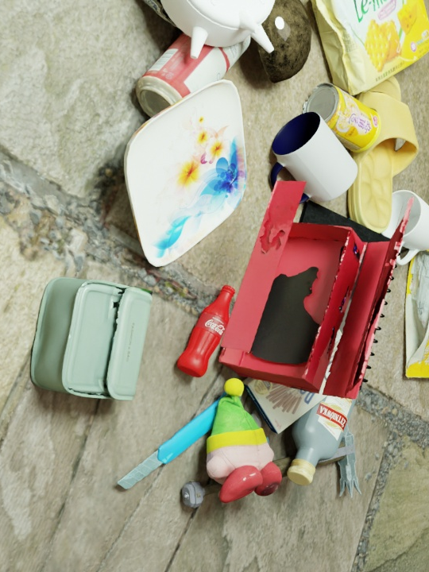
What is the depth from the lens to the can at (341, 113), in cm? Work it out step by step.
Edges: (309, 96), (376, 139)
Physical size across the line of sight ~ 11.5 cm
Size in pixels = sqrt((376 - 309)**2 + (139 - 96)**2) = 80 px
Focal length ~ 730 px
Distance from the camera = focal length * physical size / size in pixels = 730 * 11.5 / 80 = 104.9 cm
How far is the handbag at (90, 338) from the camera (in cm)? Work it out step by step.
Edges: (100, 280), (79, 397)
Physical size across the line of sight ~ 12.3 cm
Size in pixels = sqrt((100 - 79)**2 + (397 - 280)**2) = 119 px
Distance from the camera = focal length * physical size / size in pixels = 730 * 12.3 / 119 = 75.5 cm
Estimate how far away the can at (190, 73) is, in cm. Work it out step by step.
Edges: (137, 101), (249, 39)
Physical size across the line of sight ~ 14.9 cm
Size in pixels = sqrt((249 - 137)**2 + (101 - 39)**2) = 128 px
Distance from the camera = focal length * physical size / size in pixels = 730 * 14.9 / 128 = 85.0 cm
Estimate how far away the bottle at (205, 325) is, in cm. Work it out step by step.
Edges: (230, 286), (187, 374)
Physical size across the line of sight ~ 12.1 cm
Size in pixels = sqrt((230 - 187)**2 + (374 - 286)**2) = 98 px
Distance from the camera = focal length * physical size / size in pixels = 730 * 12.1 / 98 = 90.1 cm
